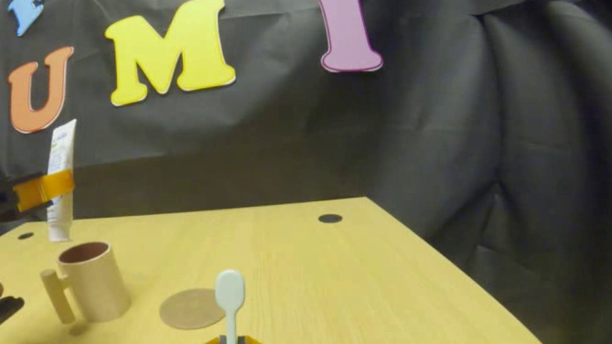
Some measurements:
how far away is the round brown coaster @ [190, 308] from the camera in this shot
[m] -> 0.290 meters
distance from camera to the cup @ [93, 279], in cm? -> 23.3 centimeters
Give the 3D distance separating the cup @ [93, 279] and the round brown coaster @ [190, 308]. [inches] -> 4.8 inches
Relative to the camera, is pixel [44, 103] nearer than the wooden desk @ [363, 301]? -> No
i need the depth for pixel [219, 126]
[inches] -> 26.2 inches
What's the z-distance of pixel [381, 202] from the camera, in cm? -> 72.7 centimeters
